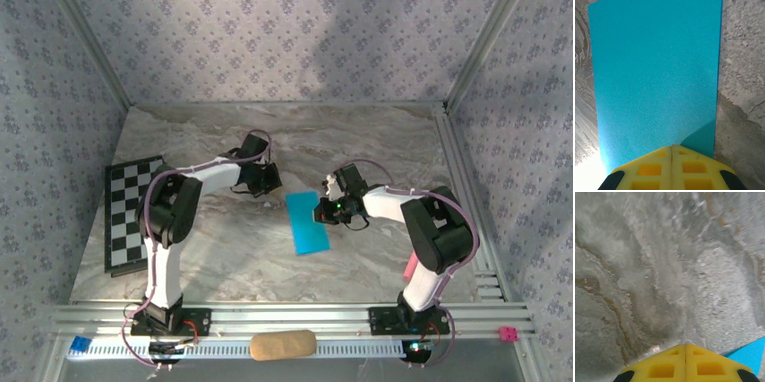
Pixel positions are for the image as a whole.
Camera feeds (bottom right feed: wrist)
TCP correction for the paper located at (751,355): 0.067 m right, 0.055 m down
remaining stroke from fingertips to the paper located at (751,355): 0.050 m
